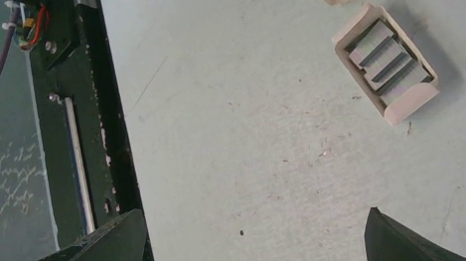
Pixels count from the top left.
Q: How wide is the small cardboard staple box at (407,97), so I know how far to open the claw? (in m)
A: 0.034 m.
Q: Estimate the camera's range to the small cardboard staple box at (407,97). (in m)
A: 0.219 m.
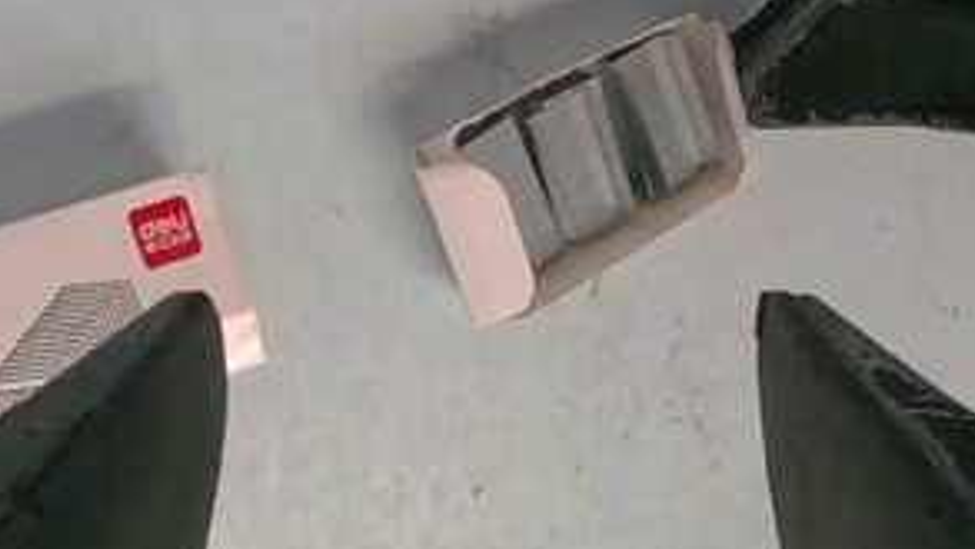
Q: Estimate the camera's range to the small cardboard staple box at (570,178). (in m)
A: 0.236 m.
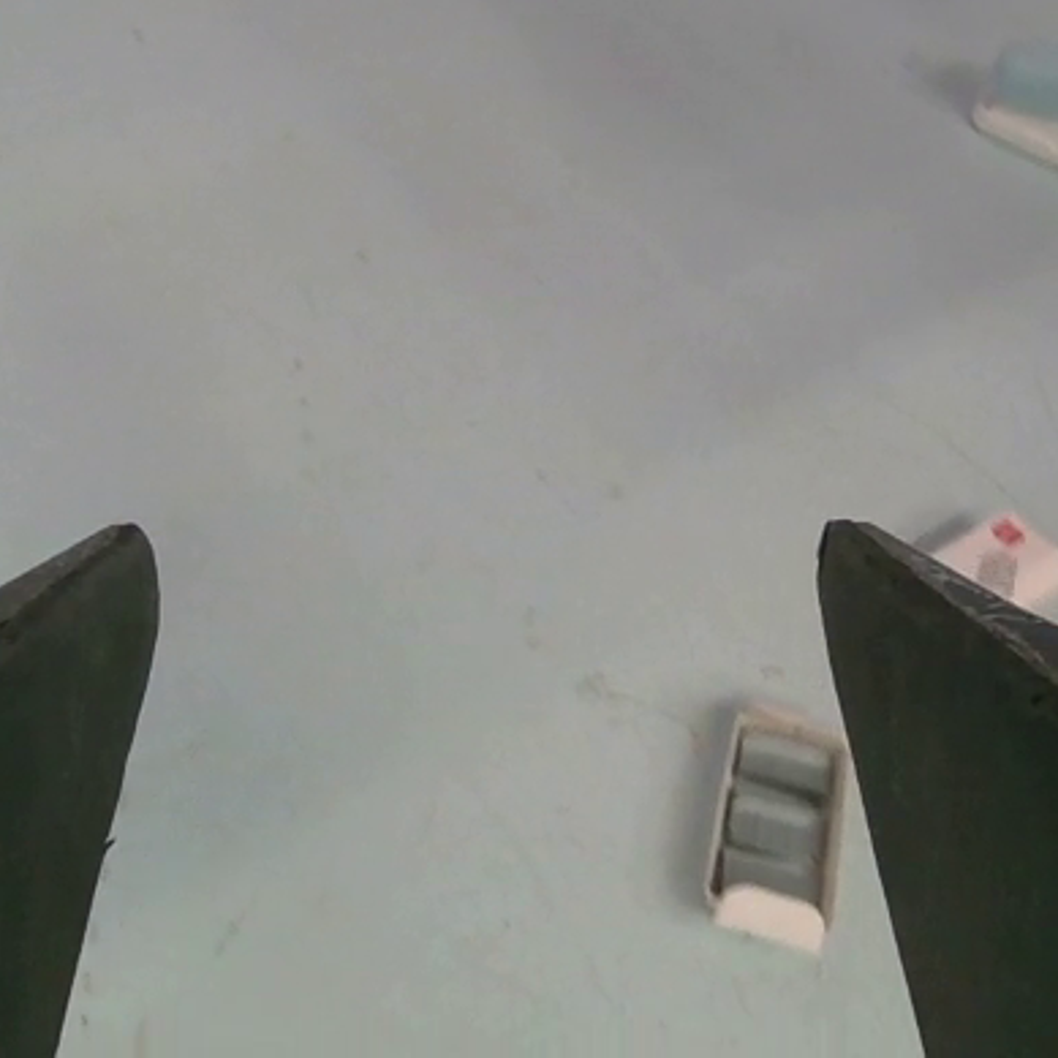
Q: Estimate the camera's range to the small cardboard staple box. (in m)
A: 0.336 m.
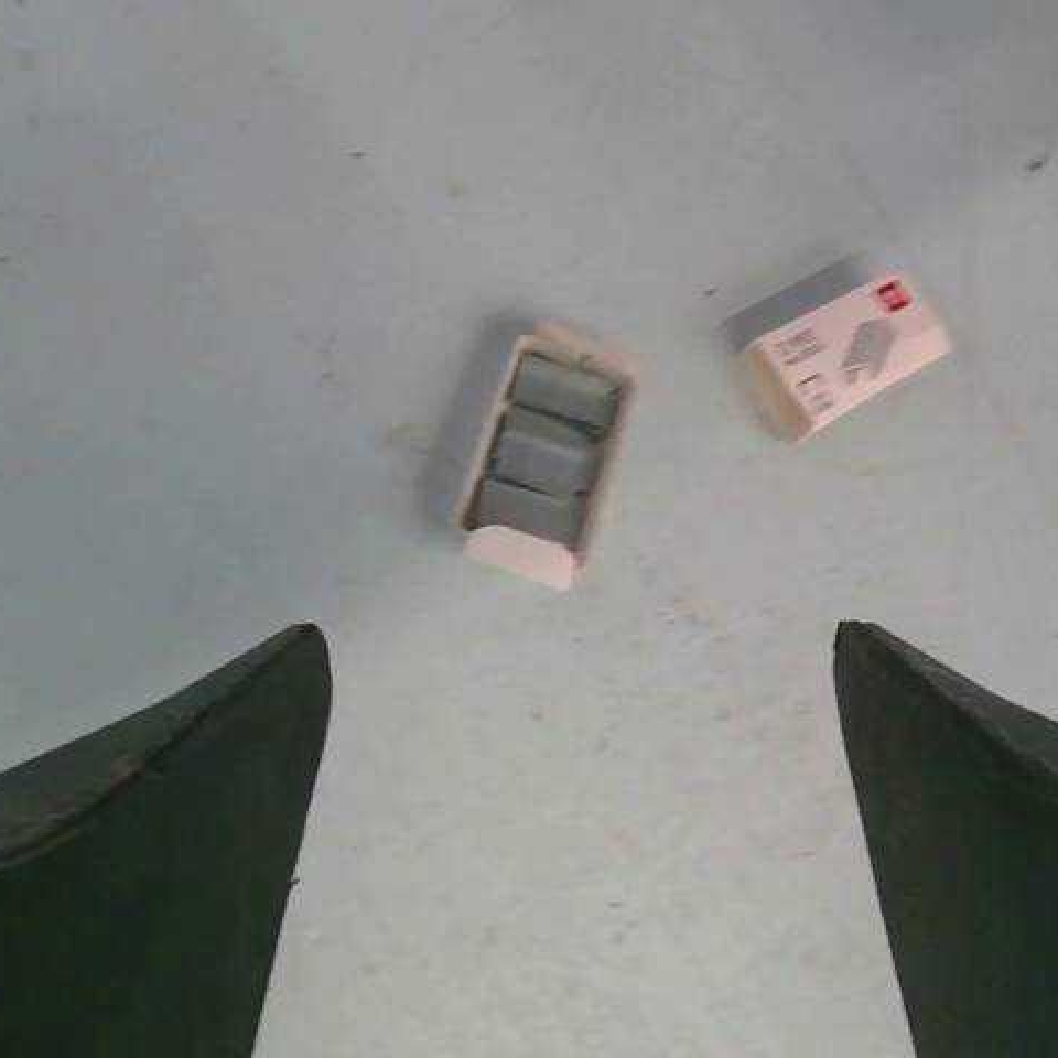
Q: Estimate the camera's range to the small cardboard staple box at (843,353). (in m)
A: 0.265 m.
